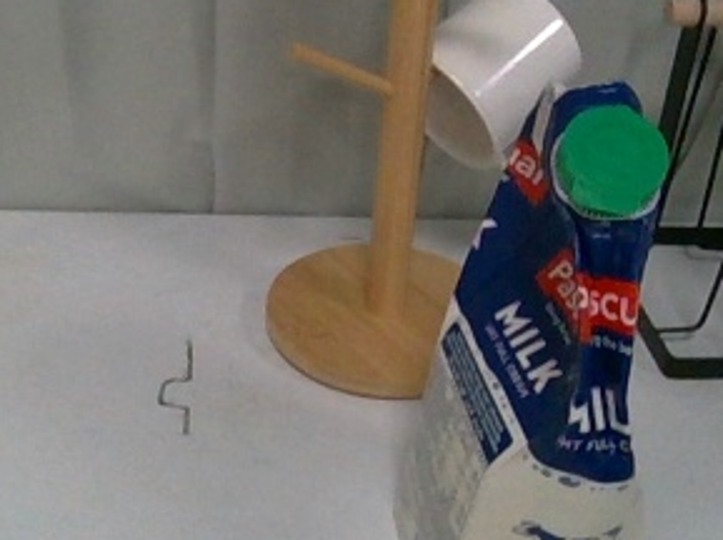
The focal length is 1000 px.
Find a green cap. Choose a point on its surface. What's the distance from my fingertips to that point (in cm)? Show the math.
Where the fingertips would meet: at (342, 436), depth ≈ 10.2 cm
Green cap: at (614, 158), depth ≈ 28.1 cm
Forward = object depth − fingertip depth = 28.1 − 10.2 = 17.9 cm
Right of the fingertips ≈ 9.2 cm
Down from the fingertips ≈ -4.0 cm
Total distance = √(forward² + right² + down²) = √(17.9² + 9.2² + (-4.0)²) = 20.5 cm
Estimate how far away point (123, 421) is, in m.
0.482
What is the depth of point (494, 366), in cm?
34.5
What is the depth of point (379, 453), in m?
0.463
